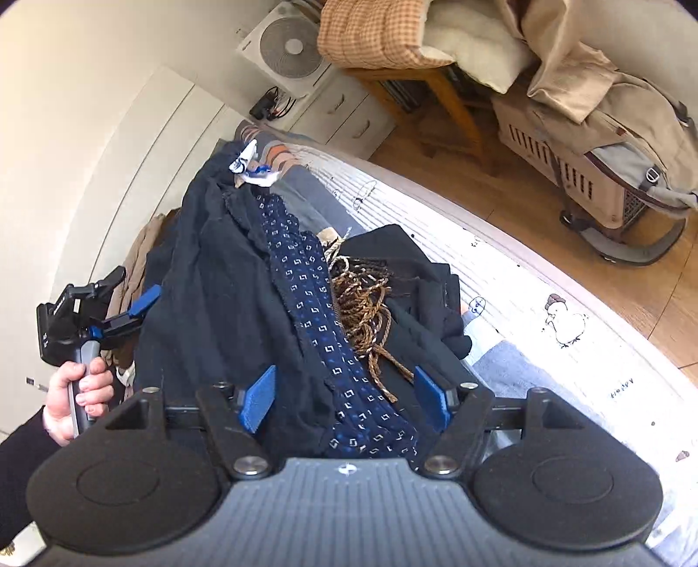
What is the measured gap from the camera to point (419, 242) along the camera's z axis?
51.0 cm

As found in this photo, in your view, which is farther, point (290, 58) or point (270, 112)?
point (270, 112)

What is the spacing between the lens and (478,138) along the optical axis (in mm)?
839

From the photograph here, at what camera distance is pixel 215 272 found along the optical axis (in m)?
0.201

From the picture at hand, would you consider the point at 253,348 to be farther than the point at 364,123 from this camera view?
No

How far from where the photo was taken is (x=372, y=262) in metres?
0.373

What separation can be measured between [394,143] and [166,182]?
1.063m

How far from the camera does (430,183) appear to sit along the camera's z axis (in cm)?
112.2

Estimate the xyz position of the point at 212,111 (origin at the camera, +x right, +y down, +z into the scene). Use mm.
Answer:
(-603, -816, 1207)

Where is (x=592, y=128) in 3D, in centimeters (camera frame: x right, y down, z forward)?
(50.8, -33.9, 45.7)

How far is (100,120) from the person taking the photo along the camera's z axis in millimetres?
998

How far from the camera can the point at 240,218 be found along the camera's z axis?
0.216m

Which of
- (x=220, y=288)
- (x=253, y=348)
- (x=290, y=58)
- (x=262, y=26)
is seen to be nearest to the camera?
(x=253, y=348)

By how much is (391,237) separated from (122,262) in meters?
1.496

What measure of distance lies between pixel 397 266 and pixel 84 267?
5.487 feet

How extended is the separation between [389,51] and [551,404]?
0.773 metres

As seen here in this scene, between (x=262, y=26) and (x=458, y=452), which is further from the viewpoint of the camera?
(x=262, y=26)

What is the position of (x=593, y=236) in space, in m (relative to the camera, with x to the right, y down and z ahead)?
(0.643, -0.147, 0.652)

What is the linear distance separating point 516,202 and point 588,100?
0.437m

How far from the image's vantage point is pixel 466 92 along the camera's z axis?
0.891m

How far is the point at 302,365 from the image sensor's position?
5.70 inches

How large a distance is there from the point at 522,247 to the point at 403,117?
85.8 centimetres

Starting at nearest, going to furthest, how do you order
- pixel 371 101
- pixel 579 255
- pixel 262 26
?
pixel 579 255, pixel 262 26, pixel 371 101
